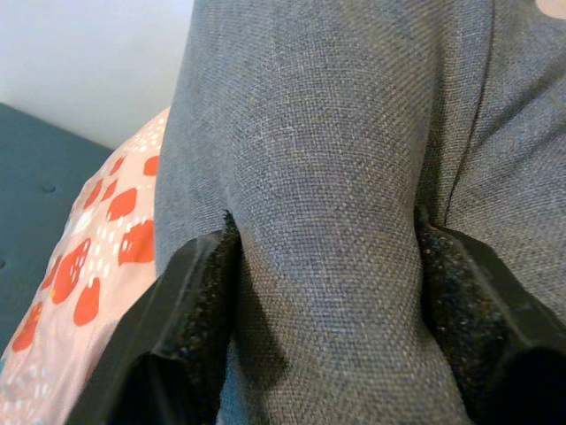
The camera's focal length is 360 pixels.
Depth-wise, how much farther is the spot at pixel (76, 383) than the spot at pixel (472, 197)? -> With the spot at pixel (472, 197) set to zero depth, the spot at pixel (76, 383) sits at 11.1 in.
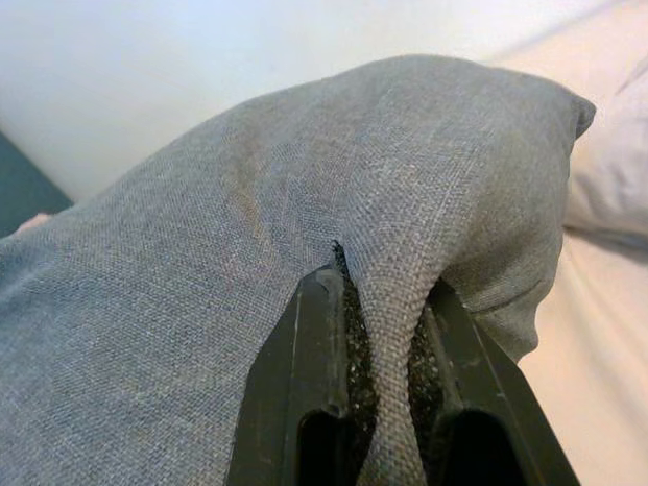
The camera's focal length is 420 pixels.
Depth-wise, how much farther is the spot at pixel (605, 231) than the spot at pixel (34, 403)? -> With the spot at pixel (34, 403) set to zero depth, the spot at pixel (605, 231) sits at 13.9 in.
